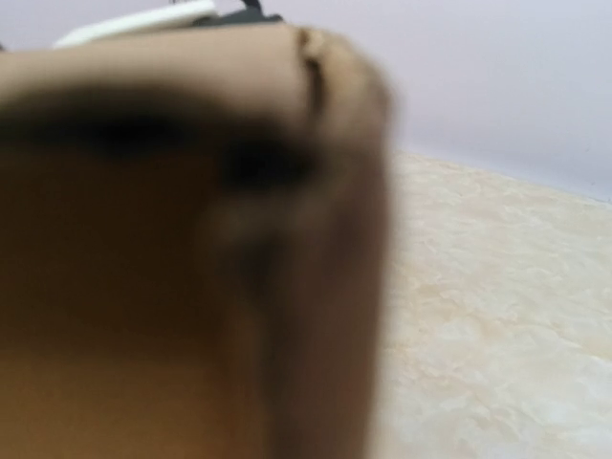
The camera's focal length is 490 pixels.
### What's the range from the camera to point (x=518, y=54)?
Somewhere near 446 mm.

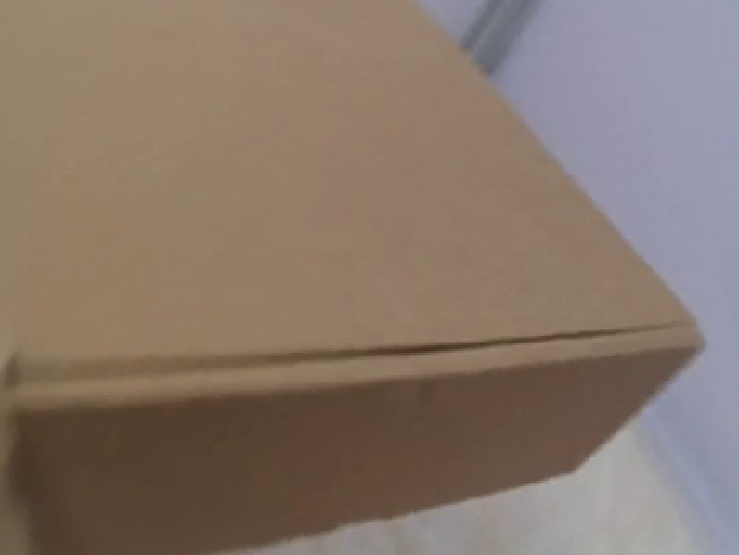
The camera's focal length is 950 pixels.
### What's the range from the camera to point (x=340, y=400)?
Somewhere near 161 mm.

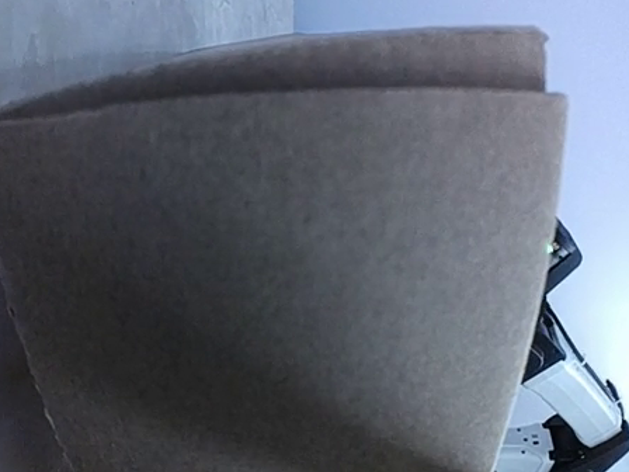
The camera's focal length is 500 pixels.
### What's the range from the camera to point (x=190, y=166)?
Somewhere near 48 mm.

